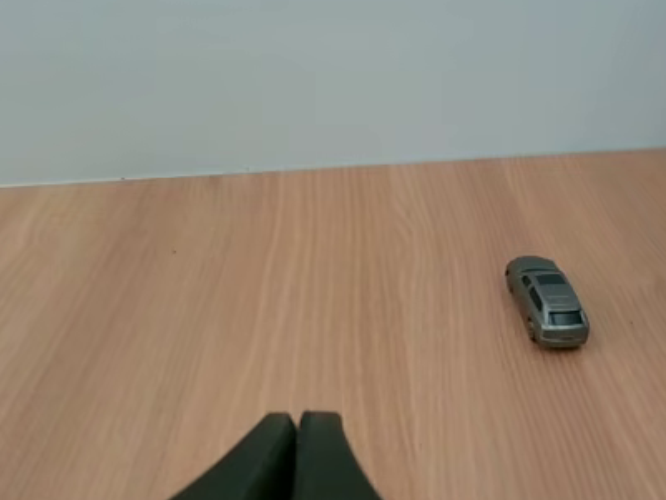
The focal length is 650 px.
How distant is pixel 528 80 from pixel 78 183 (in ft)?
1.126

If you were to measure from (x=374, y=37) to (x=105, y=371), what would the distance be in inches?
10.75

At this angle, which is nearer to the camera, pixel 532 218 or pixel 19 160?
pixel 532 218

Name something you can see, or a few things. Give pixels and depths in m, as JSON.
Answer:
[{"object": "car", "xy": [550, 301], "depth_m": 0.306}]

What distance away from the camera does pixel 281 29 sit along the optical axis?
1.427ft

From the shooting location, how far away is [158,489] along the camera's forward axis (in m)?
0.263

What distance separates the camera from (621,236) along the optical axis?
1.259 ft

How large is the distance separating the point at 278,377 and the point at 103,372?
0.088 meters

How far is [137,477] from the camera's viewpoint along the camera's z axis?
10.59 inches

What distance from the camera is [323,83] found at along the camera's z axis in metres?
0.457

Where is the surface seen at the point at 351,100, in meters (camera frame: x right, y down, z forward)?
(0.014, -0.107, 0.464)

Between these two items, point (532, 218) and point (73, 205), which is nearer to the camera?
point (532, 218)

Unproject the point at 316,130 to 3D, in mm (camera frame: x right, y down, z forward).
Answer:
(-11, -88, 477)

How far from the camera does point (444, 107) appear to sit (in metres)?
0.465

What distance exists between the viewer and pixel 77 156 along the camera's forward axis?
19.43 inches

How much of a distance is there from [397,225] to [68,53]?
251 mm

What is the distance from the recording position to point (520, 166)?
1.538 ft

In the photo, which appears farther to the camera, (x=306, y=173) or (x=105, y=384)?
(x=306, y=173)
